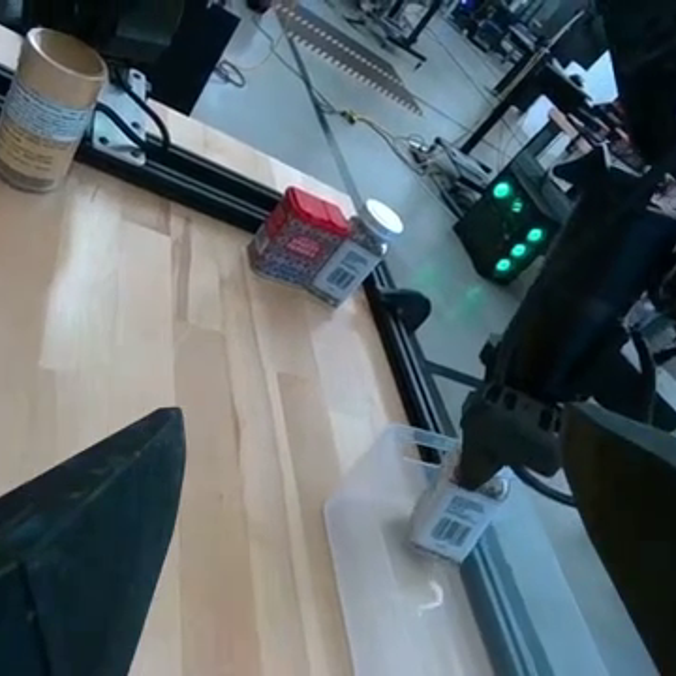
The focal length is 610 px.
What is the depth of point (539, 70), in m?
3.836
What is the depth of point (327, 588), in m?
0.400
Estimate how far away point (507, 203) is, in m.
3.584
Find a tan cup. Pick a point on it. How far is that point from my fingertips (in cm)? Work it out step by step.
Where the fingertips would meet: at (367, 446), depth ~ 10.9 cm
Tan cup: at (61, 66), depth ~ 42.6 cm
Ahead = object depth - fingertip depth = 42.6 - 10.9 = 31.7 cm
Right of the fingertips ~ -18.3 cm
Down from the fingertips ~ -21.1 cm
Straight-line distance = sqrt(ahead**2 + right**2 + down**2) = sqrt(31.7**2 + (-18.3)**2 + (-21.1)**2) = 42.2 cm
